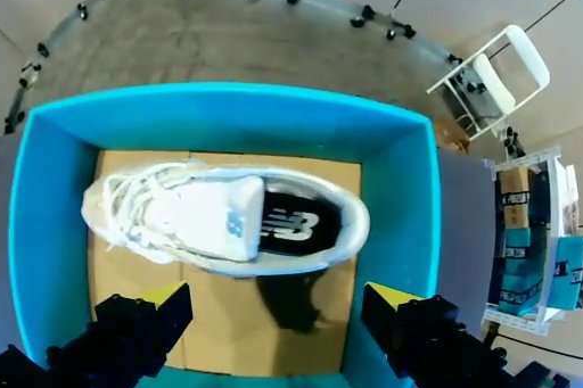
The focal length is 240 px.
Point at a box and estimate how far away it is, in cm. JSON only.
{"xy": [282, 129], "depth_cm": 20.6}
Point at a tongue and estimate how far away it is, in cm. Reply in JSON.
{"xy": [218, 214], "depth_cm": 17.4}
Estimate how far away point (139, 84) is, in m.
1.044
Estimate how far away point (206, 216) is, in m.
0.176
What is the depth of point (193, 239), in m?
0.177
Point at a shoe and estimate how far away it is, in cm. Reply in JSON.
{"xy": [240, 221], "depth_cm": 16.8}
